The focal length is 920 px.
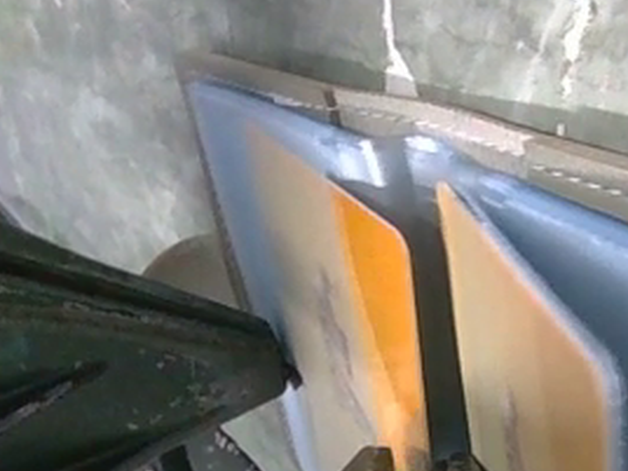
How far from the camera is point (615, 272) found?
9.7 cm

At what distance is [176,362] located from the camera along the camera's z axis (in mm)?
180

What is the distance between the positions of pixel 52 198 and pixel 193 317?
0.188 m

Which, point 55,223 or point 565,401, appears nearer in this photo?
point 565,401

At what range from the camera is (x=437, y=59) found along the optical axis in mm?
124

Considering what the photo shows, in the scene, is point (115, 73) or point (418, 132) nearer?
point (418, 132)

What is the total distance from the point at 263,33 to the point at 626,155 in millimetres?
82

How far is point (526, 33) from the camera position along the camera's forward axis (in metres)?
0.108

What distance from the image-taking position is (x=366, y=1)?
0.440ft

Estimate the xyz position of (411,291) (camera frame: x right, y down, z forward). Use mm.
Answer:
(14, 8, 129)

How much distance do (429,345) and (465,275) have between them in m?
0.017

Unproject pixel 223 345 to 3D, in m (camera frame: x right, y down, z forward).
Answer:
(-0.017, 0.022, 0.183)

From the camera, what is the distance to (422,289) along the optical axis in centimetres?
13.1

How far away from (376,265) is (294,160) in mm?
25

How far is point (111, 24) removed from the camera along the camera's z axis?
23.1 cm

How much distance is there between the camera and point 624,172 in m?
0.097

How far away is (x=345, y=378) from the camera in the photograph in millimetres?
163

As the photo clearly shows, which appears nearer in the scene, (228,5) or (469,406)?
(469,406)

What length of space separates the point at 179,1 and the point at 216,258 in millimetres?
60

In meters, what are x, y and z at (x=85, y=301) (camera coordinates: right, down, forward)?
(-0.041, 0.013, 0.177)

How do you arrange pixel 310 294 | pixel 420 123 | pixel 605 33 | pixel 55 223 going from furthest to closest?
1. pixel 55 223
2. pixel 310 294
3. pixel 420 123
4. pixel 605 33

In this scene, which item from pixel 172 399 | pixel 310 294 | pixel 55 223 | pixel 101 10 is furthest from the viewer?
pixel 55 223

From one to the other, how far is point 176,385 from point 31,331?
1.22 inches
